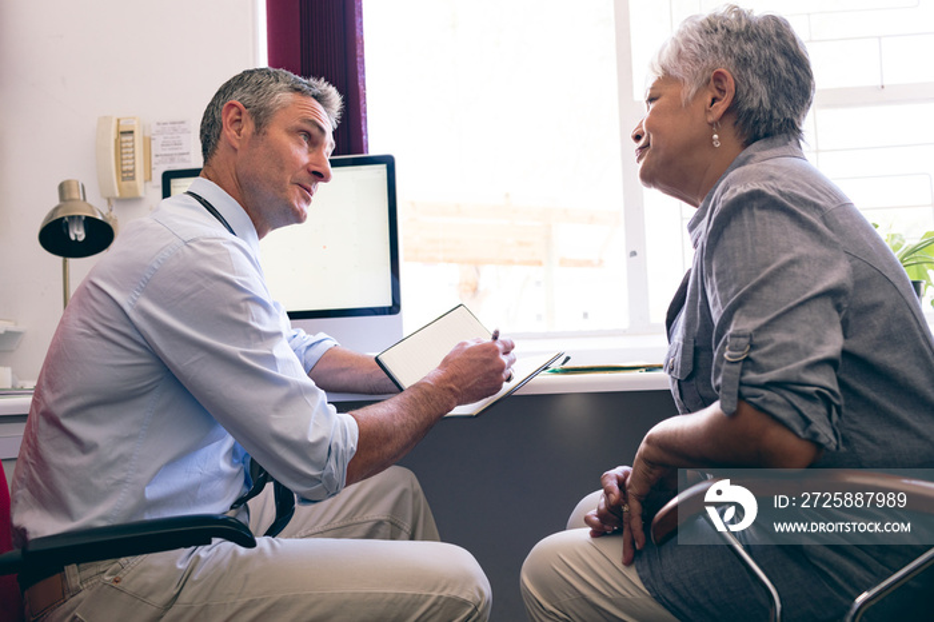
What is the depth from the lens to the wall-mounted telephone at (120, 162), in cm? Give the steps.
Edge pixels: (118, 117), (122, 199)
Physical size across the view ≈ 26.4 cm
Size in pixels = √((122 − 118)² + (199 − 117)²) = 82 px
Focal length ≈ 720 px
Distance = focal length × physical size / size in pixels = 720 × 26.4 / 82 = 231.8 cm
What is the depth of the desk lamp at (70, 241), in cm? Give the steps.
Edge pixels: (75, 179), (63, 308)
Physical size across the view ≈ 32.7 cm
Size in pixels = √((75 − 63)² + (308 − 179)²) = 130 px
Distance = focal length × physical size / size in pixels = 720 × 32.7 / 130 = 181.1 cm
